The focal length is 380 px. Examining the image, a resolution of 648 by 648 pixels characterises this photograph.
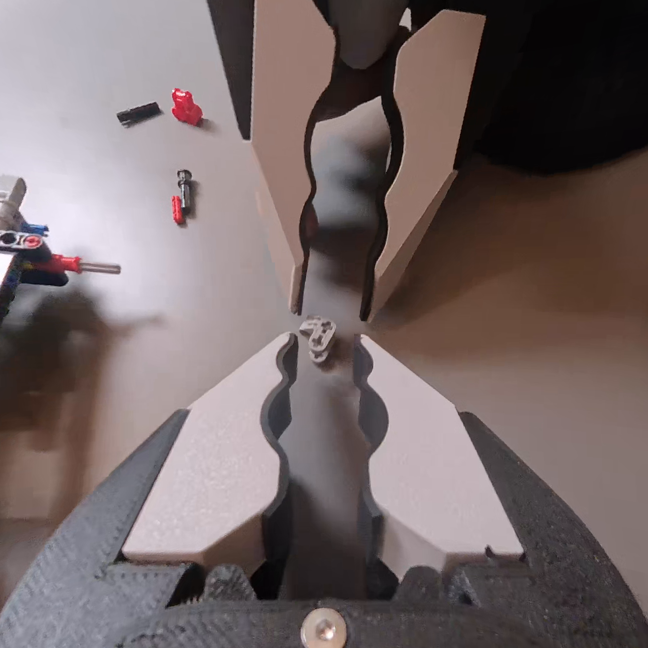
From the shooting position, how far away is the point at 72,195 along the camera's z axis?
21.2 centimetres

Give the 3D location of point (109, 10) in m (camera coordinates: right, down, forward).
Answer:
(-0.143, -0.205, 0.287)

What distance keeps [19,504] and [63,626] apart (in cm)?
12.4

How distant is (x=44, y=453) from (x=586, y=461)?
21.8 cm

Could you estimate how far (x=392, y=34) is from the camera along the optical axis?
0.501ft

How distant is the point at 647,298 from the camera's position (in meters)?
0.179

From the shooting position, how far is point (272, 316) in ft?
0.582

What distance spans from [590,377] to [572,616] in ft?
0.452

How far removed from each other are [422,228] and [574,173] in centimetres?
12.7

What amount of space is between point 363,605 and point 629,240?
221mm

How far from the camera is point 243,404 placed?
3.76 inches

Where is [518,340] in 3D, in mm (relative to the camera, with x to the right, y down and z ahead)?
(88, 9, 170)

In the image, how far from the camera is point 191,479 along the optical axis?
0.239 ft

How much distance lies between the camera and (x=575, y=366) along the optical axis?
163 mm

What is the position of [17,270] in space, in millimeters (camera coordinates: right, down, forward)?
(-117, -18, 149)

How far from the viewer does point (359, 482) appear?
142 mm

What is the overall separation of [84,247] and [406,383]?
0.178 metres

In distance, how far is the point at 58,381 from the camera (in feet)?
0.536
